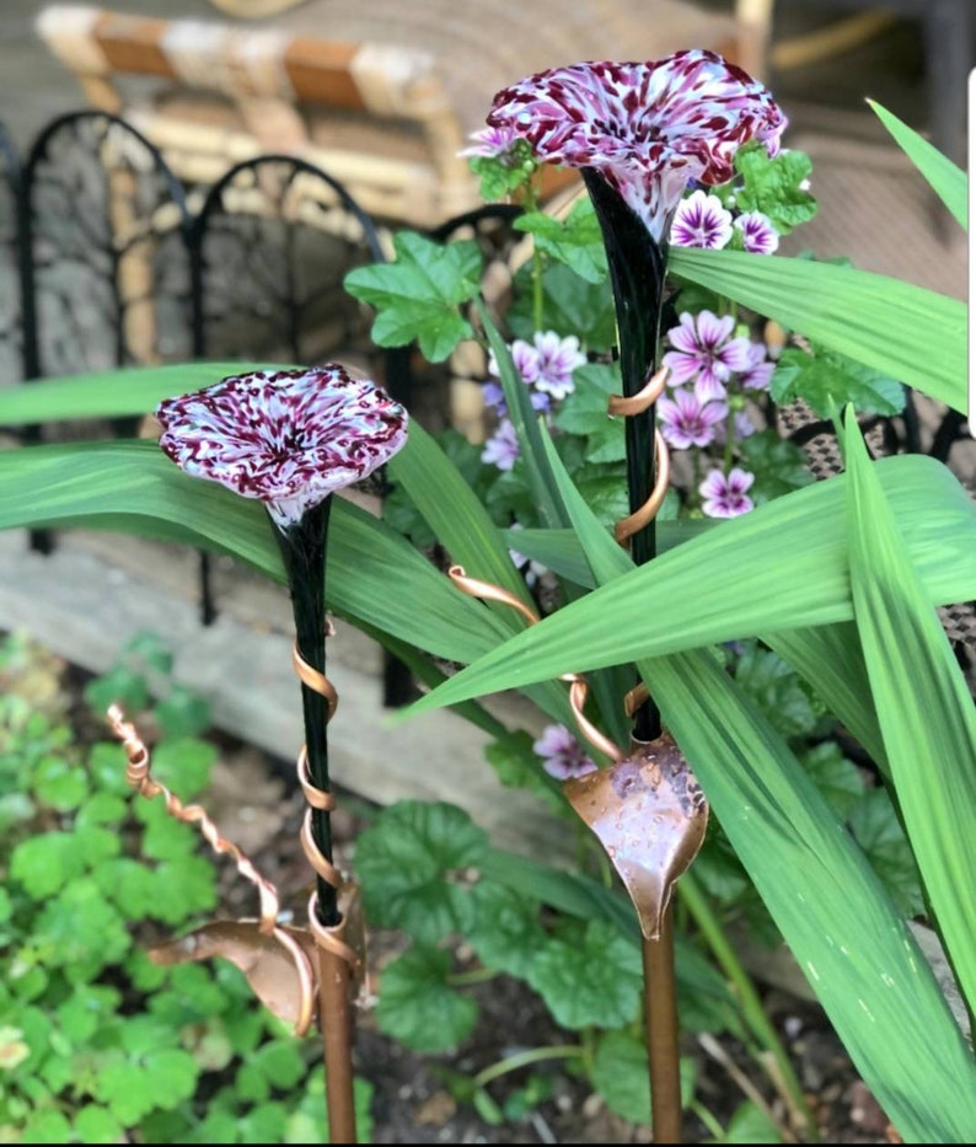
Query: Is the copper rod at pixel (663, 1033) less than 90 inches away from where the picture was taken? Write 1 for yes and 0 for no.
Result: 1
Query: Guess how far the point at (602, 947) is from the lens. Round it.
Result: approx. 52 inches
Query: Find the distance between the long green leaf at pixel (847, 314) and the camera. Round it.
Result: approx. 38 inches
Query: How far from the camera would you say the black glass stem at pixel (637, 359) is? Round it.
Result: approx. 38 inches
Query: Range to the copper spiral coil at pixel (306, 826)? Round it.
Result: approx. 43 inches
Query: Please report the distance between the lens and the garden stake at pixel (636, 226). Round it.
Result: approx. 36 inches
